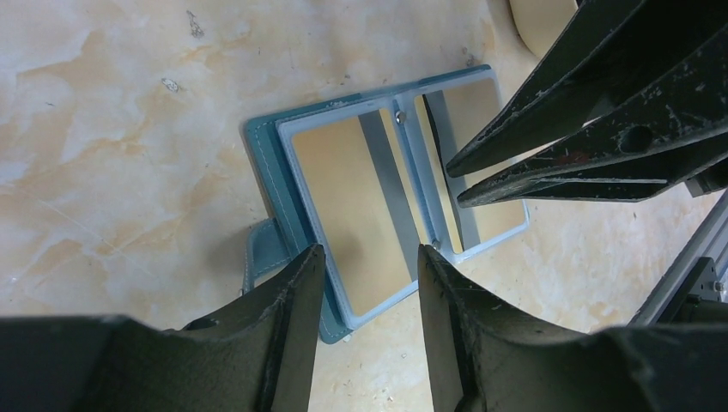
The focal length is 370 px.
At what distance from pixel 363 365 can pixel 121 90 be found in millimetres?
155

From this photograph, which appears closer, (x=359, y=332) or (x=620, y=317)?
(x=359, y=332)

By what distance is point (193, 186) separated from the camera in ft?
0.46

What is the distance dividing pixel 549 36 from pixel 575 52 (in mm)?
137

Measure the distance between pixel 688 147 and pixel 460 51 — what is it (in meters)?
0.14

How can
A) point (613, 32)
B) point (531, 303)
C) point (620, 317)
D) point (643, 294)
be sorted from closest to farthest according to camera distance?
point (613, 32) → point (531, 303) → point (620, 317) → point (643, 294)

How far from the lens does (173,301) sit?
137mm

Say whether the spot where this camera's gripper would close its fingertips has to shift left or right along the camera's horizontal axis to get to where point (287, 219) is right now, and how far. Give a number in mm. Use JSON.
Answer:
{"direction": "left", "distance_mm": 34}

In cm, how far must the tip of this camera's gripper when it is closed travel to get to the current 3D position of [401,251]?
3.6

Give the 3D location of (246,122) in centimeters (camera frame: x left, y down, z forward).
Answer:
(5.0, -3.4, 15.1)

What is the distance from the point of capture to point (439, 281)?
0.335 feet

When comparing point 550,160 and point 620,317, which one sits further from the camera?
point 620,317

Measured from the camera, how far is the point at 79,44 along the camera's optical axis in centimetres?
12.2

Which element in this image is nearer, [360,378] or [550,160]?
[550,160]

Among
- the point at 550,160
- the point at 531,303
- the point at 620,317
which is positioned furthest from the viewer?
the point at 620,317

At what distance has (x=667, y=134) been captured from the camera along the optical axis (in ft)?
0.32

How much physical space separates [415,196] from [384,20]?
93mm

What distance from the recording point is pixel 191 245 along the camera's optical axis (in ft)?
0.46

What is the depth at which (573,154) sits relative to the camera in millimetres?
122

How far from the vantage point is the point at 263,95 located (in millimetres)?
156

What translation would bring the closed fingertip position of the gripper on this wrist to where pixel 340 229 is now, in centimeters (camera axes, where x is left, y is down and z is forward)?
(1.3, -0.9, 1.4)

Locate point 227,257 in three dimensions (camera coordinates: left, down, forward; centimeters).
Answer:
(5.7, 2.0, 14.7)

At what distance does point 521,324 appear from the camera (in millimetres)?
72

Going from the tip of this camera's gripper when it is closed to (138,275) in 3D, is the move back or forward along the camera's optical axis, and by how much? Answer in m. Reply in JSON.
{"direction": "back", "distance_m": 0.018}

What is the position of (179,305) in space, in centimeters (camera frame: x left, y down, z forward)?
(7.1, 3.7, 13.8)

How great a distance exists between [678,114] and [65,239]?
0.602 ft

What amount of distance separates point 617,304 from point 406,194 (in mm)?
264
